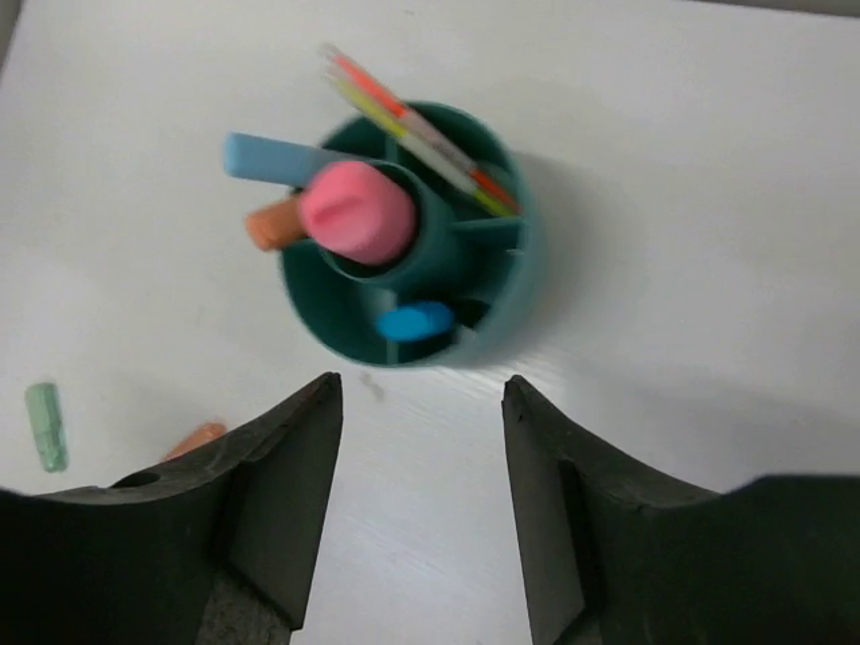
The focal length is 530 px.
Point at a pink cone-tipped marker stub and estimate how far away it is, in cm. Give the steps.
Position in the image: (359, 215)
Opposite edges: (311, 183), (407, 246)
Apparent size = √((407 − 311)² + (246 − 183)²) = 115 px
Physical size ≈ 5.3 cm
Depth = focal length × physical size ÷ apparent size = 530 × 5.3 ÷ 115 = 24.4 cm
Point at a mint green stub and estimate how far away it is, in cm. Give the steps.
Position in the image: (43, 402)
Opposite edges: (39, 383), (54, 472)
Apparent size = √((54 − 39)² + (472 − 383)²) = 90 px
Physical size ≈ 8.5 cm
Depth = focal length × physical size ÷ apparent size = 530 × 8.5 ÷ 90 = 50.1 cm
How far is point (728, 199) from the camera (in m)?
0.317
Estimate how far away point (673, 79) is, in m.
0.333
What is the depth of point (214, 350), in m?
0.439
